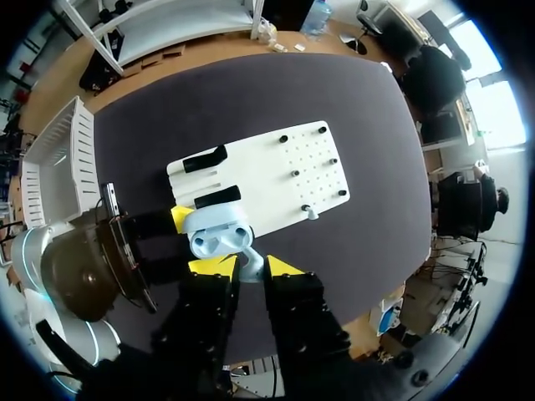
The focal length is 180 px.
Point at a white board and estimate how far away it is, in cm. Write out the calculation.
Location: (261, 163)
Opposite edges: (245, 139), (274, 230)
Size in pixels = √((274 − 245)² + (230 − 139)²) = 96 px
Real size ≈ 15.8 cm
Depth = focal length × real size ÷ size in pixels = 180 × 15.8 ÷ 96 = 29.6 cm
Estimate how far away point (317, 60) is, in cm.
30.7
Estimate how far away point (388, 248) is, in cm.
33.4
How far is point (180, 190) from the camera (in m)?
0.26
